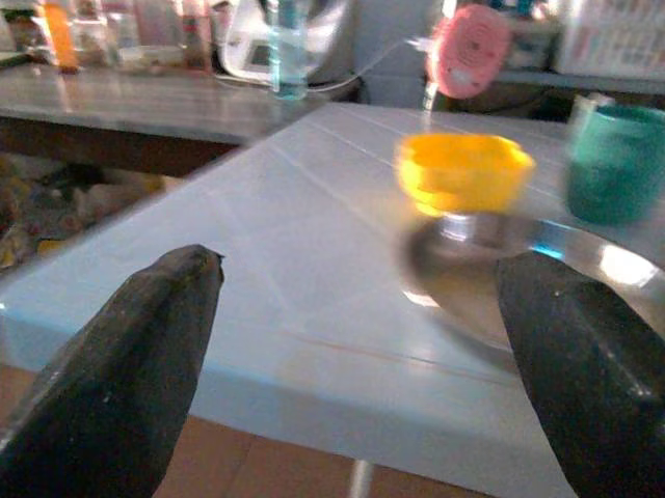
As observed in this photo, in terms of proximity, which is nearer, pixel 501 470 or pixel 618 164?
pixel 501 470

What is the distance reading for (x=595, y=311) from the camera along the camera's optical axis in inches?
2.71

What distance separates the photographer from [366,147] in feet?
1.766

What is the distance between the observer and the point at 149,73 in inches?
39.62

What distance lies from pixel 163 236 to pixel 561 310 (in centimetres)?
28.3

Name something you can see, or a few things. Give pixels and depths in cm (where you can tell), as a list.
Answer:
- yellow bowl (462, 171)
- cup (614, 163): 34.0 cm
- plate (466, 285): 25.9 cm

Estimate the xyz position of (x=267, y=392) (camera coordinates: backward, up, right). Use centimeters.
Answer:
(-18.7, -6.5, -2.9)

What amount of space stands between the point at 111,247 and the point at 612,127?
39.4 cm

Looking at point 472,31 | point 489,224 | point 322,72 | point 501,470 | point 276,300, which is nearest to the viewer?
point 501,470

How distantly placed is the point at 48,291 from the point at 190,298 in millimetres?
208

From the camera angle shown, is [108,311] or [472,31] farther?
[472,31]

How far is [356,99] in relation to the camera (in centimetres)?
113.0

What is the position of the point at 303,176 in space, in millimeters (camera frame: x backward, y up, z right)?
(-432, 71, -30)

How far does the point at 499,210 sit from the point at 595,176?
0.334 ft

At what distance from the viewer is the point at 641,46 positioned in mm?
700

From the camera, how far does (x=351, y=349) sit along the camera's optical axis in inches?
8.28

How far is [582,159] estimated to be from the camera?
1.200 ft

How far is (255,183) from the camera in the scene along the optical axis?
40.7 centimetres
